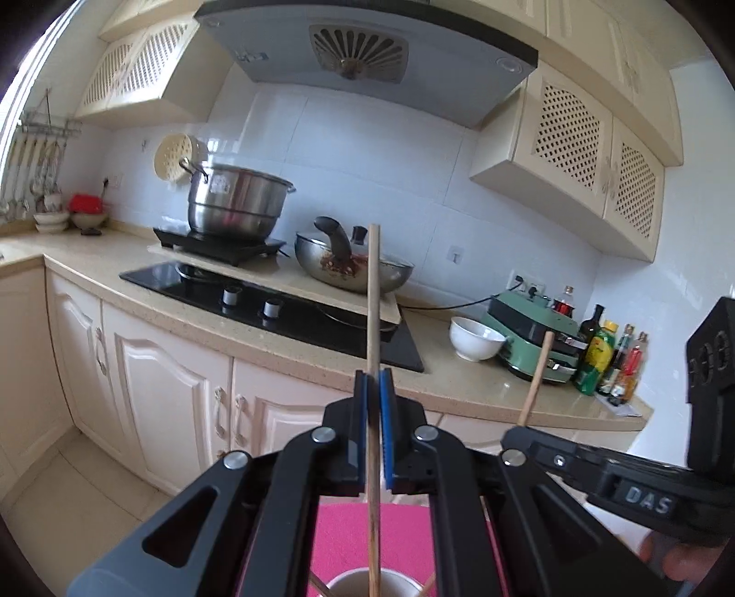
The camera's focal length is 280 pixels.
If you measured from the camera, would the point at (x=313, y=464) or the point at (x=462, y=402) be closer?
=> the point at (x=313, y=464)
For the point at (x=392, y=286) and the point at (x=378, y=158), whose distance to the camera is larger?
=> the point at (x=378, y=158)
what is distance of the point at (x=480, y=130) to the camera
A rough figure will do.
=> 85 centimetres
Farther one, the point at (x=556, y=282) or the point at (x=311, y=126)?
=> the point at (x=556, y=282)
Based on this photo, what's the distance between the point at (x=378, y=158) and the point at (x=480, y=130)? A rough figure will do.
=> 41 centimetres
